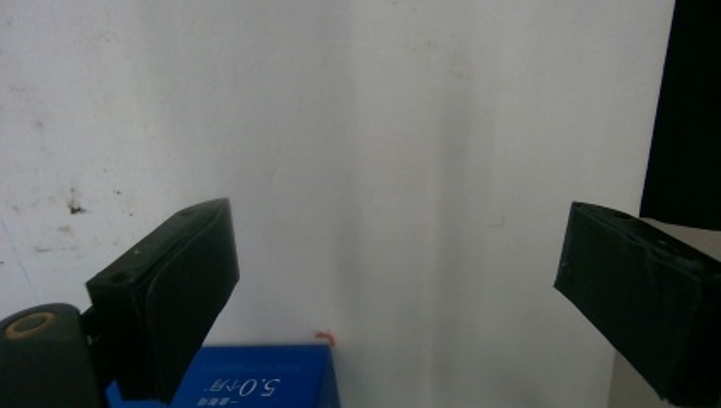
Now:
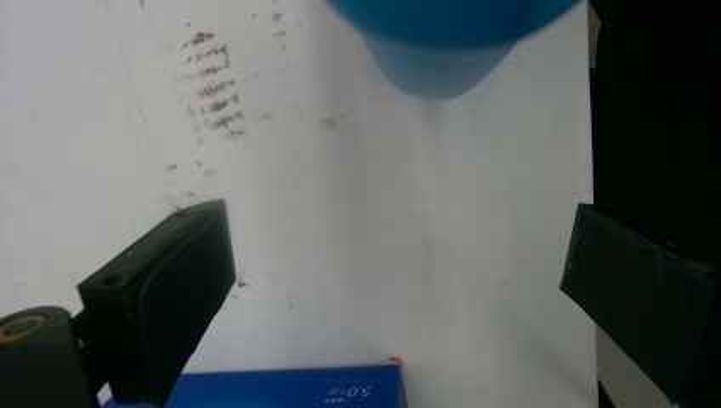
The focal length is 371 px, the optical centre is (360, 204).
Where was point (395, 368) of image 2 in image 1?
[323, 348]
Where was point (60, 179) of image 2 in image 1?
out of view
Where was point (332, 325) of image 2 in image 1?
hidden
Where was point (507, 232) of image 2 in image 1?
[517, 138]
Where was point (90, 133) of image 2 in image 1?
out of view
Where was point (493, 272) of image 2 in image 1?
[487, 207]
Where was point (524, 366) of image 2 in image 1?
[514, 351]
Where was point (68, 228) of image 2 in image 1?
out of view
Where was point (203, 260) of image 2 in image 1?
on the gripper
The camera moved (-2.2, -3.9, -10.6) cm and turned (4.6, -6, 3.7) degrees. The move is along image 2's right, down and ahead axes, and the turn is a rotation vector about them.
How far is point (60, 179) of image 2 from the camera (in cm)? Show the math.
Same point in image 1: out of view, so can't triangulate
Estimated depth ≈ 29.1 cm
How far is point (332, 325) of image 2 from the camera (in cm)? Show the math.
Same point in image 1: hidden, so can't triangulate
Estimated depth ≈ 29.1 cm
